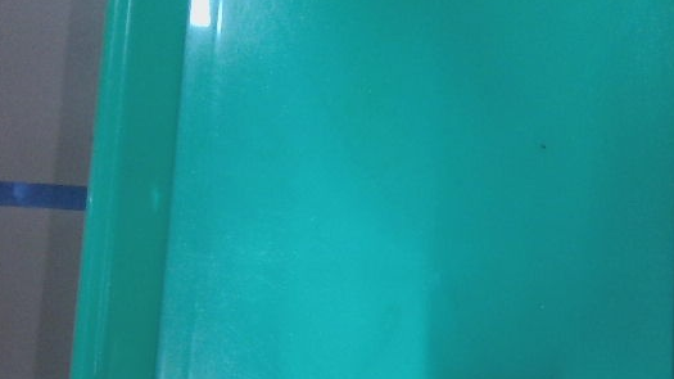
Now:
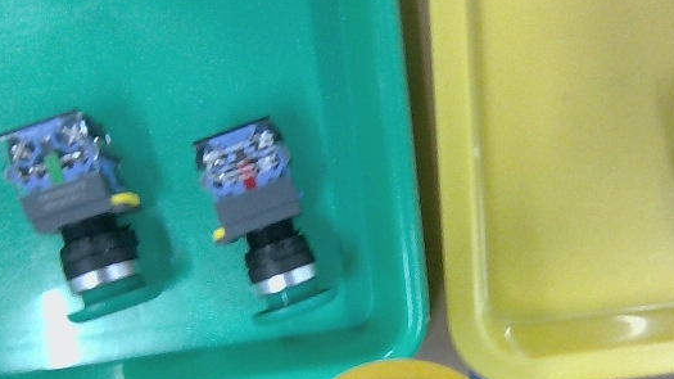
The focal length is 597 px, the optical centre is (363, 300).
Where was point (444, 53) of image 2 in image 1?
out of view
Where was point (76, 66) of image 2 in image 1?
[409, 334]
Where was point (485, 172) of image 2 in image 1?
out of view
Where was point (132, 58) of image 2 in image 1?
[471, 337]
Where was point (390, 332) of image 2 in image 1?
out of view
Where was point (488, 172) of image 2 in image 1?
out of view
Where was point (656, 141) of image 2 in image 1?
out of view
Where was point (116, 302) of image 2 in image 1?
out of view
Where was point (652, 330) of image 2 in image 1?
out of view
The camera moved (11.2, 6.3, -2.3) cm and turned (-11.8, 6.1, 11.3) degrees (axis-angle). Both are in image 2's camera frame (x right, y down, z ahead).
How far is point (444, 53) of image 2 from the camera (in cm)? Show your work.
In image 1: out of view, so can't triangulate
Depth by eye ≈ 23.3 cm
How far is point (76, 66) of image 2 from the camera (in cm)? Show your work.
In image 1: (409, 334)
Lens distortion: small
Without the rotation = (409, 334) rotated by (11.8, -6.1, -11.3) degrees = (339, 208)
Shift in x = 339 - 76 = 263 px
Pixels from centre = 339 - 363 = -24 px
Depth = (focal length × move right - pixels from centre × move ahead) / shift = (597 × 11.2 - (-24) × (-2.3)) / 263 = (6686.4 - 55.2) / 263 = 6631.2 / 263 = 25.2 cm
